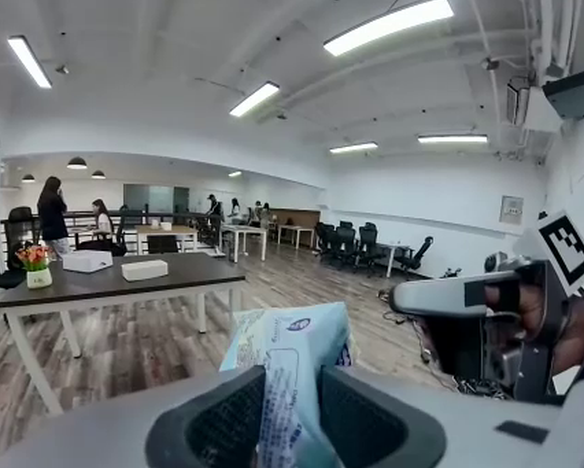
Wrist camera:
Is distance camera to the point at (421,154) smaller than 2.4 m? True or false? False.
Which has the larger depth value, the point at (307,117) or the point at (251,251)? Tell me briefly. The point at (251,251) is the more distant one.
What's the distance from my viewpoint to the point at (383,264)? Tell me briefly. I'd estimate 5.0 m.
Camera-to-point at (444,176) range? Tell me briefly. Close to 4.1 m.
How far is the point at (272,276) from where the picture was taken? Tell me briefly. It's 3.6 m away.
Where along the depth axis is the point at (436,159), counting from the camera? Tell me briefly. Looks like 4.2 m.
